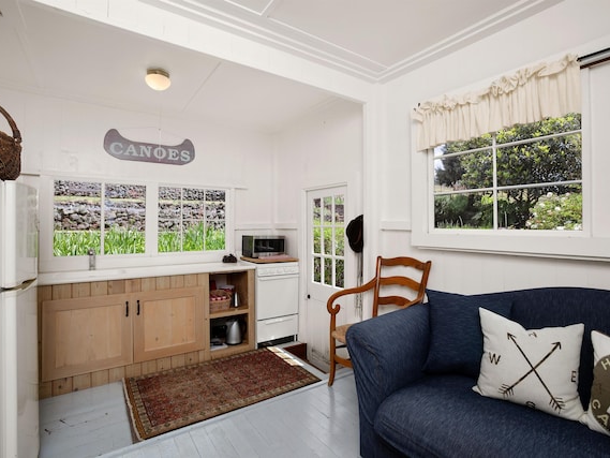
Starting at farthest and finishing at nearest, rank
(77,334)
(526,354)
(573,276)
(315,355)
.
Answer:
(315,355)
(77,334)
(573,276)
(526,354)

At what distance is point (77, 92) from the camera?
3222mm

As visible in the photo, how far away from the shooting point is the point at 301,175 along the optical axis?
3.94 meters

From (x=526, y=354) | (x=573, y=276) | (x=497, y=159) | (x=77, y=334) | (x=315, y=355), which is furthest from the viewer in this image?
(x=315, y=355)

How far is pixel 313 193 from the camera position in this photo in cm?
381

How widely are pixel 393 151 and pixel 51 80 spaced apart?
308 centimetres

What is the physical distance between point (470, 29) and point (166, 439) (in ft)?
10.7

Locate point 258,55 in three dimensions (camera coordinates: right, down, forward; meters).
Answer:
(-0.31, -1.19, 2.27)

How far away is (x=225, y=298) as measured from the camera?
3.65 metres

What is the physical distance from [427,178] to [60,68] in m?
3.08

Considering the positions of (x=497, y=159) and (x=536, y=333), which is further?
(x=497, y=159)

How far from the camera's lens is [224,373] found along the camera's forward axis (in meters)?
3.08

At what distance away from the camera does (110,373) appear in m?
2.99

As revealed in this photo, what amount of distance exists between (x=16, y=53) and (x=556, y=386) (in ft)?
13.0

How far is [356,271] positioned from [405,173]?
103cm

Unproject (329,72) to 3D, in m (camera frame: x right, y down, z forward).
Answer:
(0.20, -1.25, 2.64)

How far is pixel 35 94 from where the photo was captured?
315 cm

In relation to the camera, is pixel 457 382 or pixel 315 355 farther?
pixel 315 355

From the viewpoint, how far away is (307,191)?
12.8ft

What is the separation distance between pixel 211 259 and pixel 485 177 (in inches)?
121

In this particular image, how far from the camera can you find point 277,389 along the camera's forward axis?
2752mm

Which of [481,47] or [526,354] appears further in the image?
[481,47]

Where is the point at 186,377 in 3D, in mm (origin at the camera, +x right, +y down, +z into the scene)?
(-1087, 1354, 3036)
